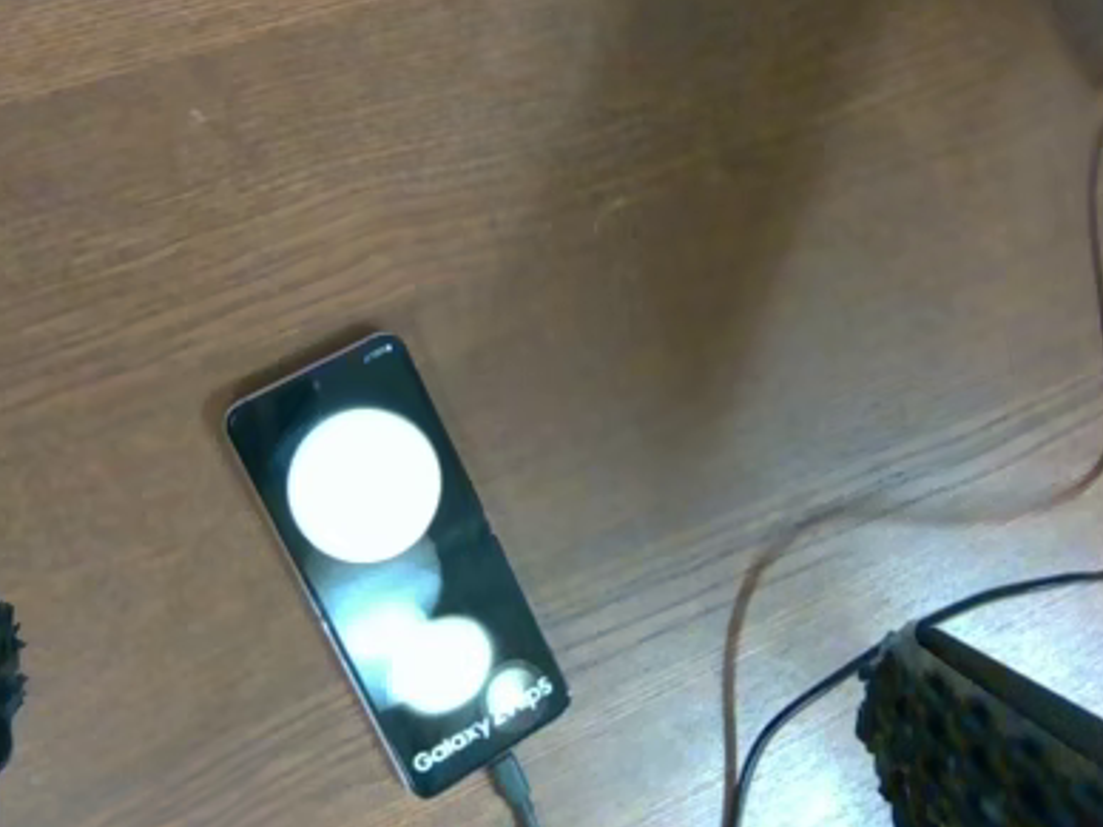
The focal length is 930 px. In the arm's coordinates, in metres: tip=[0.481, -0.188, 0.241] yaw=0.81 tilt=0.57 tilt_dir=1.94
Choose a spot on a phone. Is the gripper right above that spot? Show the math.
Phone: at (336, 436)
Going straight down, the gripper lands at: (274, 472)
Offset right in the image ≈ 0.022 m
Offset up in the image ≈ 0.013 m
Image right, in the arm's axes = (cos(yaw), sin(yaw)) = (cos(0.81), sin(0.81)) = (0.689, 0.724)
Image up, in the arm's axes = (-sin(yaw), cos(yaw)) = (-0.724, 0.689)
Move = offset right · image right + offset up · image up = 0.022 · (0.689, 0.724) + 0.013 · (-0.724, 0.689) = (0.006, 0.025) m
New position = tip + move = (0.481, -0.188) + (0.006, 0.025) = (0.487, -0.163) m
Length of the move = √(0.006² + 0.025²) = 0.026 m
Lined up (within 0.02 m)? 0.026 ≥ 0.02, so no
